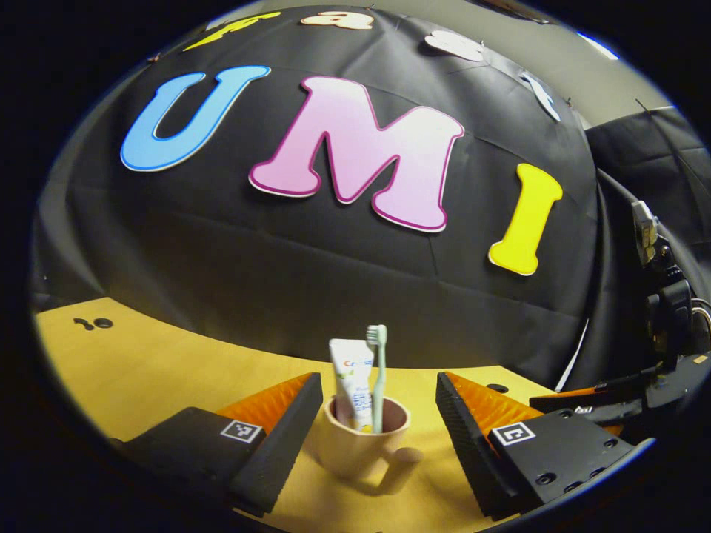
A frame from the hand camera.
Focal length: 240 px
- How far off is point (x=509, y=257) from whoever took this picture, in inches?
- 18.7 in.
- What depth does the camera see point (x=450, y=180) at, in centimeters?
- 42.8 cm.
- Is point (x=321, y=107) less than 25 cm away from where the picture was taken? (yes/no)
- No.
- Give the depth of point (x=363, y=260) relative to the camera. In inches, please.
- 16.6 in.
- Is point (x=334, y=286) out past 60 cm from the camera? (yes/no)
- No.
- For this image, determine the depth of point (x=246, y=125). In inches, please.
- 12.7 in.
